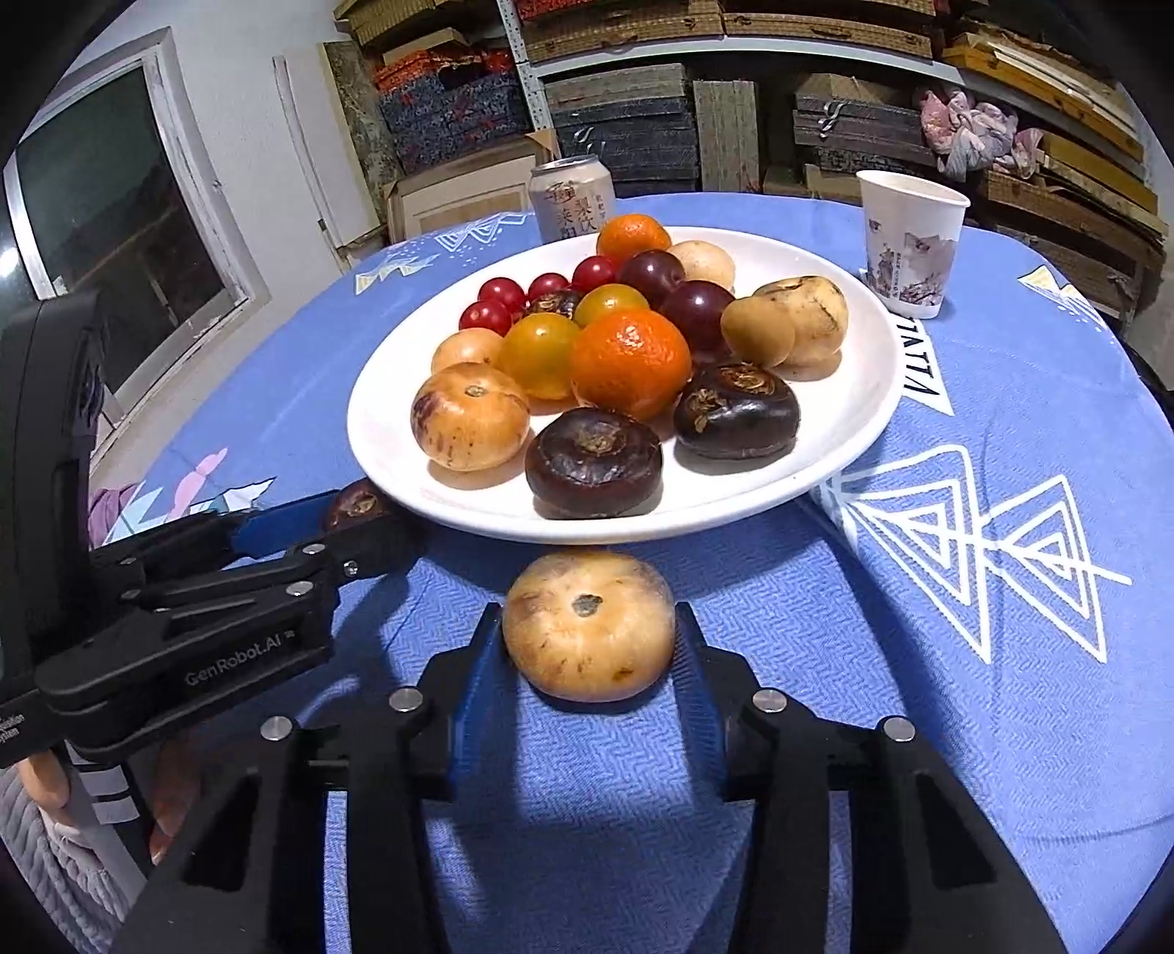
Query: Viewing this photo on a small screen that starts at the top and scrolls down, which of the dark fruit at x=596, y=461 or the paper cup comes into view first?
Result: The paper cup.
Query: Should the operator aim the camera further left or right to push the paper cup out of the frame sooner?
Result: Left.
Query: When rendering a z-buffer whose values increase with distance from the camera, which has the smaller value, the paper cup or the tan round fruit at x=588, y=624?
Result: The tan round fruit.
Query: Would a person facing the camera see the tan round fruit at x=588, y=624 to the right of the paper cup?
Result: Yes.
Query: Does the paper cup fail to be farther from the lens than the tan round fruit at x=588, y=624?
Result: No.
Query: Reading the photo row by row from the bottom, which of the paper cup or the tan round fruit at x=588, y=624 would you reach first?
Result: The tan round fruit.
